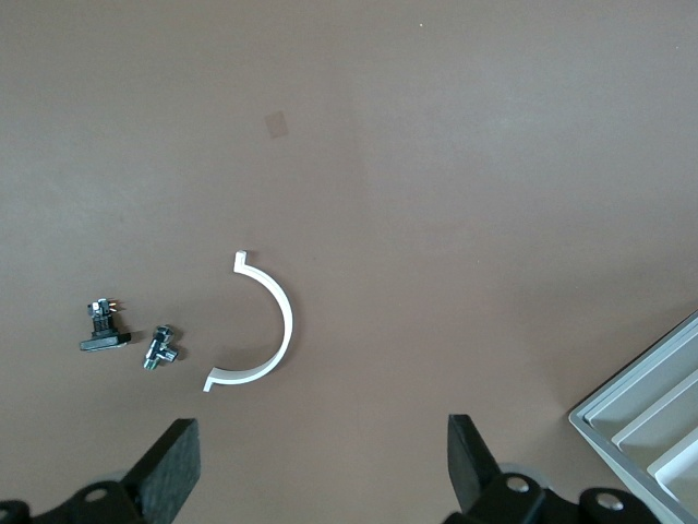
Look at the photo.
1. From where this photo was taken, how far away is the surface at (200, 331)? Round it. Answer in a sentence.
That's 0.57 m.
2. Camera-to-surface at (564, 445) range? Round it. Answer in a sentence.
It's 0.61 m away.
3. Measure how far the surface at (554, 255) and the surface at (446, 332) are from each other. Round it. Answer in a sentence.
That's roughly 0.18 m.
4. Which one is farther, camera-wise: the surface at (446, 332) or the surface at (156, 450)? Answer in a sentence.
The surface at (446, 332) is farther.
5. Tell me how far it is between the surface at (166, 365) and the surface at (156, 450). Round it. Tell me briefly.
Around 0.49 m, point to point.
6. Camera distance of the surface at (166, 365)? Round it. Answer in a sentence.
That's 0.57 m.
